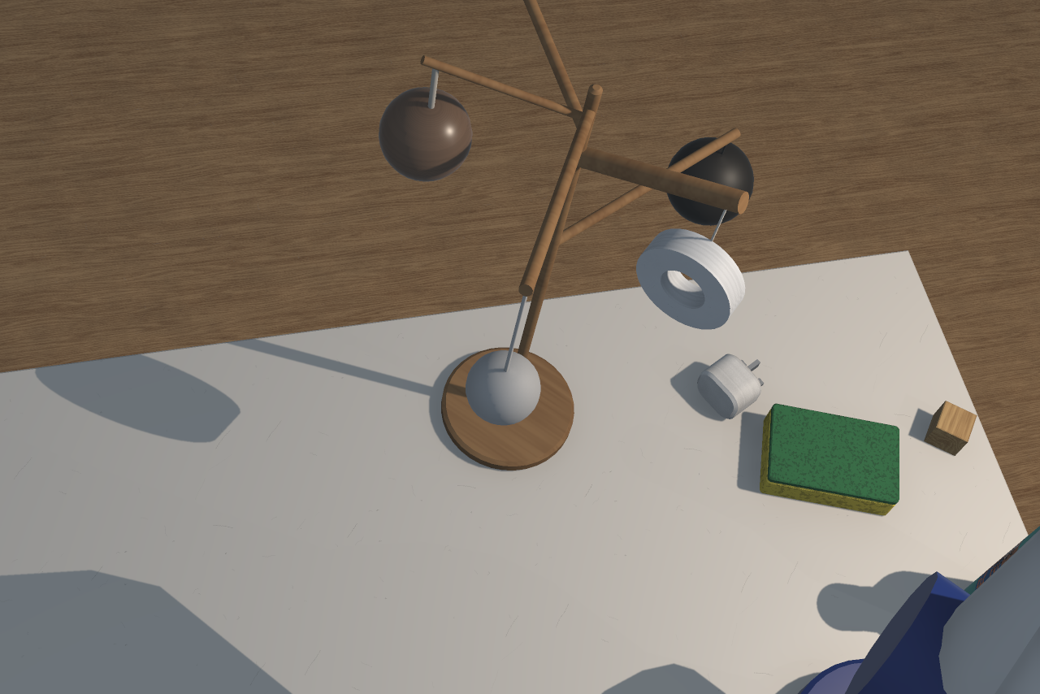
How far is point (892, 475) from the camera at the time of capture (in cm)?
117.7

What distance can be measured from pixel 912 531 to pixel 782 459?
5.10 inches

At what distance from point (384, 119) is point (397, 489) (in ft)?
1.275

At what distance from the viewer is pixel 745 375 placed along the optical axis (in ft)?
3.925

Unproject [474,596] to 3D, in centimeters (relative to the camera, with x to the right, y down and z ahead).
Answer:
(-3.6, 19.5, 111.0)

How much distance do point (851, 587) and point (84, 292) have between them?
143.4cm

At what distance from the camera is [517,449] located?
45.72 inches

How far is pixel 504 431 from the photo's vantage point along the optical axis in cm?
116.8

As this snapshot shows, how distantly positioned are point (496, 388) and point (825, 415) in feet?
1.609

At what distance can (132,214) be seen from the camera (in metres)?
2.281

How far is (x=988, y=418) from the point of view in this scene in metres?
2.306

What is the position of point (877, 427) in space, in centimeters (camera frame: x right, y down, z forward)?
(30.1, 6.7, 119.8)

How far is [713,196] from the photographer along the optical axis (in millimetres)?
830

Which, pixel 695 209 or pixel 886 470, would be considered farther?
pixel 886 470

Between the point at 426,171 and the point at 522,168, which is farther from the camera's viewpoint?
the point at 522,168

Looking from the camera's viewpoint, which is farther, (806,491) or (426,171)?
(806,491)

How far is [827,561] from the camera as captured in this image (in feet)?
3.821

